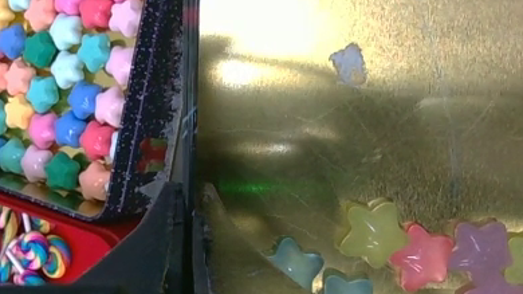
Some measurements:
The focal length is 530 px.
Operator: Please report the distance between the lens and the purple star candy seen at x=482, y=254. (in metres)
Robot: 0.172 m
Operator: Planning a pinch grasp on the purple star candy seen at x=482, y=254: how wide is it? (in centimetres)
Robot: 1.9 cm
